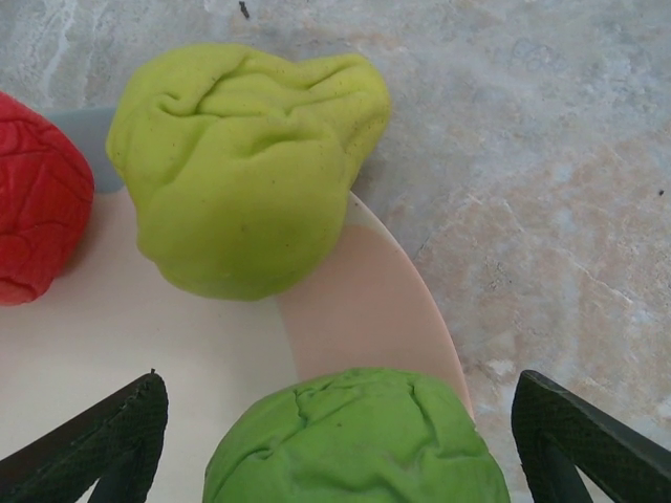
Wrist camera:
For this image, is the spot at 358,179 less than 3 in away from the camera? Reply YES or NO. NO
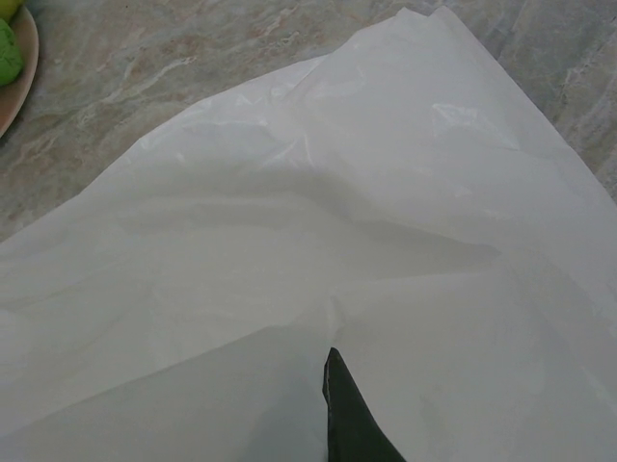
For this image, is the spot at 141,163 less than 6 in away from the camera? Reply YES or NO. NO
